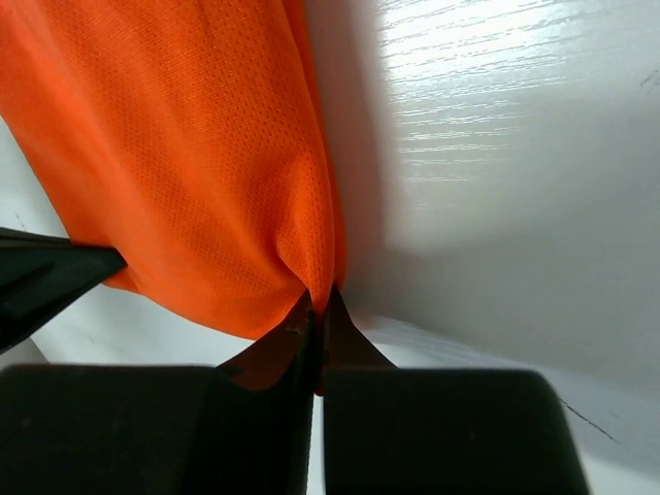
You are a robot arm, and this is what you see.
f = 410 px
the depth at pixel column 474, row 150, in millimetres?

96 millimetres

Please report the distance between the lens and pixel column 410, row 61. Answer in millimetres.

94 millimetres

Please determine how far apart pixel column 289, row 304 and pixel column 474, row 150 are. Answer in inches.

3.6 inches

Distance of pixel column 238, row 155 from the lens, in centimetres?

12.2 centimetres

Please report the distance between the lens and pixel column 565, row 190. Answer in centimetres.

8.9 centimetres

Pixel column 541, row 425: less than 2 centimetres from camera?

No

